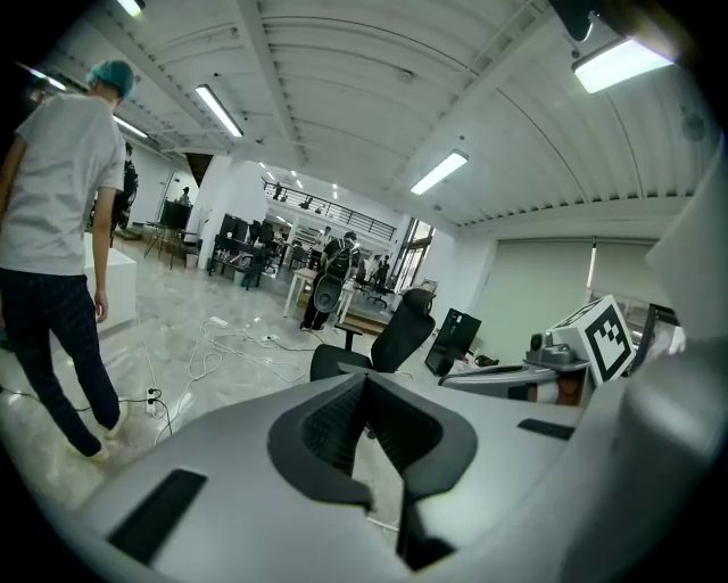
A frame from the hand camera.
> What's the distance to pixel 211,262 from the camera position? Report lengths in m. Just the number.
2.87
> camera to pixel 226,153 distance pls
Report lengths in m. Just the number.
2.74
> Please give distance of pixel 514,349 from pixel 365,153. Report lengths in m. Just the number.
3.76
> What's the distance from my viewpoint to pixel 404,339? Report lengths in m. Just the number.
1.11
